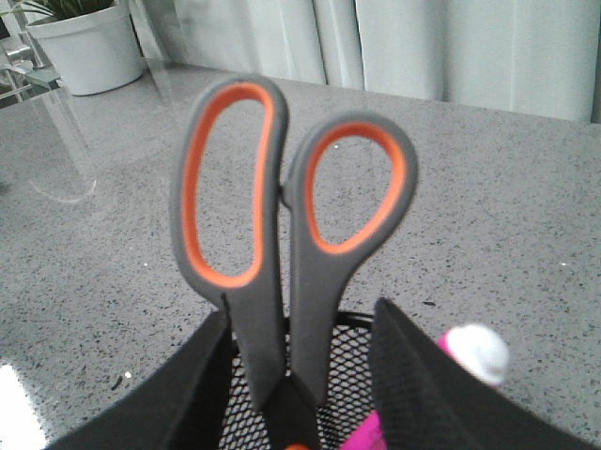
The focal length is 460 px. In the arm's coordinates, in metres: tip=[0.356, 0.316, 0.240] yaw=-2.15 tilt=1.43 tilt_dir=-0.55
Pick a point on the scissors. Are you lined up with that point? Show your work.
Scissors: pixel (322, 264)
Going straight down, the gripper lands at: (306, 340)
Offset right in the image ≈ 0.009 m
Offset up in the image ≈ 0.000 m
Image right, in the arm's axes = (cos(yaw), sin(yaw)) = (cos(-2.15), sin(-2.15)) = (-0.547, -0.837)
Image up, in the arm's axes = (-sin(yaw), cos(yaw)) = (0.837, -0.547)
Move = offset right × image right + offset up × image up = 0.009 × (-0.547, -0.837) + 0.000 × (0.837, -0.547) = (-0.005, -0.008) m
Target = tip + move = (0.356, 0.316) + (-0.005, -0.008) = (0.351, 0.308) m
Distance to move = √((-0.005)² + (-0.008)²) = 0.009 m
Lined up (within 0.02 m)? 0.009 < 0.02, so yes
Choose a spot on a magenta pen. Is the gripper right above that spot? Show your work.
Magenta pen: pixel (472, 344)
Going straight down, the gripper lands at: (306, 340)
Offset right in the image ≈ 0.046 m
Offset up in the image ≈ 0.016 m
Image right, in the arm's axes = (cos(yaw), sin(yaw)) = (cos(-2.15), sin(-2.15)) = (-0.547, -0.837)
Image up, in the arm's axes = (-sin(yaw), cos(yaw)) = (0.837, -0.547)
Move = offset right × image right + offset up × image up = 0.046 × (-0.547, -0.837) + 0.016 × (0.837, -0.547) = (-0.012, -0.047) m
Target = tip + move = (0.356, 0.316) + (-0.012, -0.047) = (0.344, 0.269) m
Distance to move = √((-0.012)² + (-0.047)²) = 0.049 m
Lined up (within 0.02 m)? 0.049 ≥ 0.02, so no
